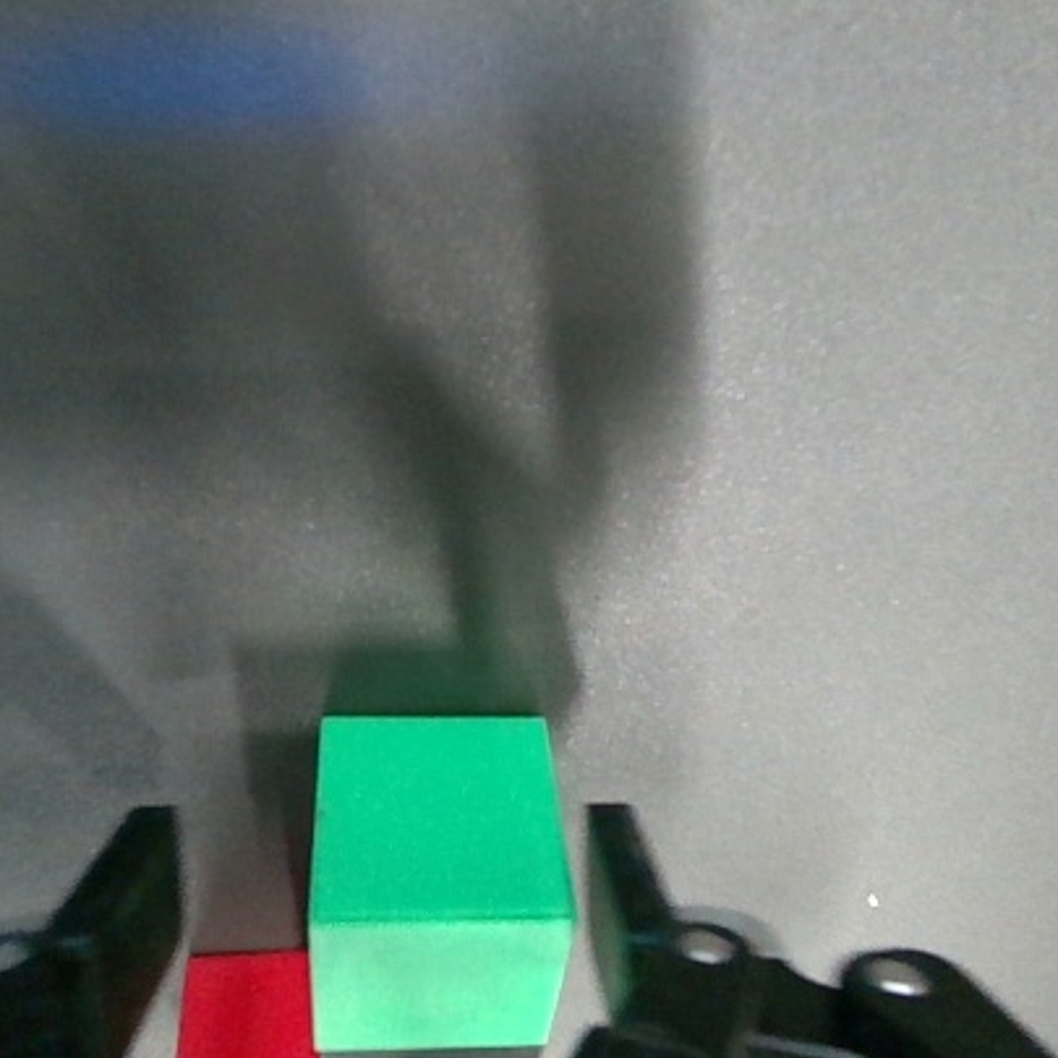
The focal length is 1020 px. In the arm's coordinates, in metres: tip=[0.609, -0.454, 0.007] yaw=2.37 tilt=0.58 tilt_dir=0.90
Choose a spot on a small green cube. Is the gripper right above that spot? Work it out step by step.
Small green cube: pixel (432, 881)
Going straight down, the gripper lands at: (383, 895)
Error right in the image ~ 0.007 m
Error up in the image ~ 0.028 m
Image right, in the arm's axes = (cos(yaw), sin(yaw)) = (cos(2.37), sin(2.37)) = (-0.717, 0.697)
Image up, in the arm's axes = (-sin(yaw), cos(yaw)) = (-0.697, -0.717)
Move = error right * image right + error up * image up = 0.007 * (-0.717, 0.697) + 0.028 * (-0.697, -0.717) = (-0.025, -0.015) m
Goal = tip + move = (0.609, -0.454) + (-0.025, -0.015) = (0.584, -0.469) m
Distance to move = sqrt((-0.025)**2 + (-0.015)**2) = 0.029 m
Lined up (within 0.02 m)? 0.029 >= 0.02, so no
